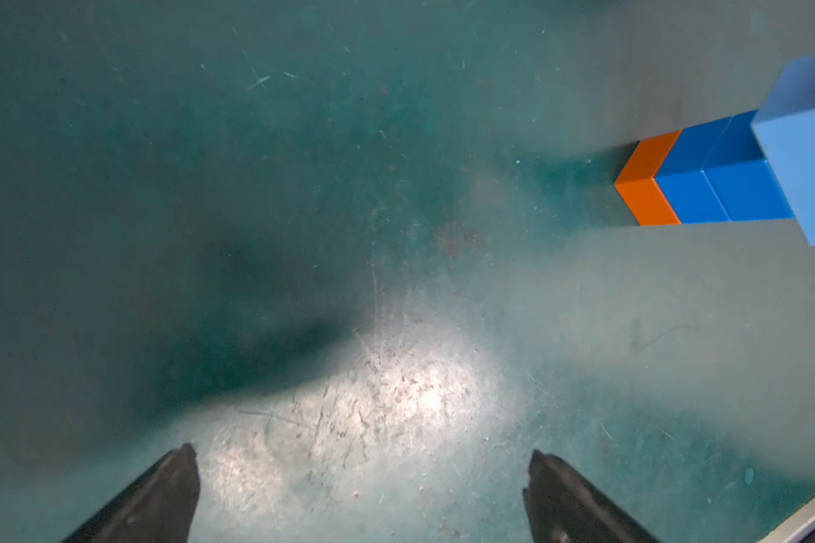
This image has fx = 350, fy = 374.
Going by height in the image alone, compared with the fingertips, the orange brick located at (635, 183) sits higher.
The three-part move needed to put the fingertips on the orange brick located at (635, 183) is 0.13 meters right, 0.05 meters up and 0.11 meters forward.
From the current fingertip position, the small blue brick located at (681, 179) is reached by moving 0.14 meters right, 0.06 meters up and 0.09 meters forward.
